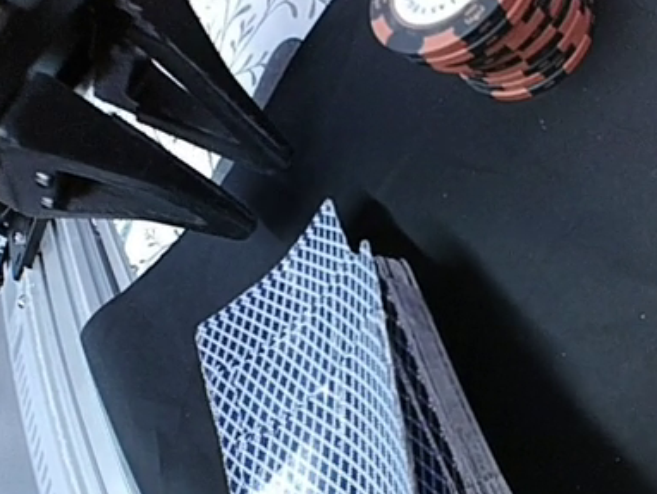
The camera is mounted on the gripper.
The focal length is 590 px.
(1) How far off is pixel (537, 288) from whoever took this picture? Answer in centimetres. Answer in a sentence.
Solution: From the viewpoint of this photo, pixel (537, 288) is 11.9 centimetres away.
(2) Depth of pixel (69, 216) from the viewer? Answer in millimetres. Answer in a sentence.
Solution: Measured from the camera, pixel (69, 216) is 178 millimetres away.
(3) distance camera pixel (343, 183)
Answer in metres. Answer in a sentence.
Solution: From where the picture was taken, pixel (343, 183) is about 0.169 metres away.
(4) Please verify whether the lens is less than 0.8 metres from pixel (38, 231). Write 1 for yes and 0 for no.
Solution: 1
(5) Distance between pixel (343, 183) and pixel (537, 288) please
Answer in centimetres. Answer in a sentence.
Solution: The straight-line distance between pixel (343, 183) and pixel (537, 288) is 7.0 centimetres.
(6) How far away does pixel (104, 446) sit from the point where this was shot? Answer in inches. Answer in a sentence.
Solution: Pixel (104, 446) sits 10.1 inches from the camera.
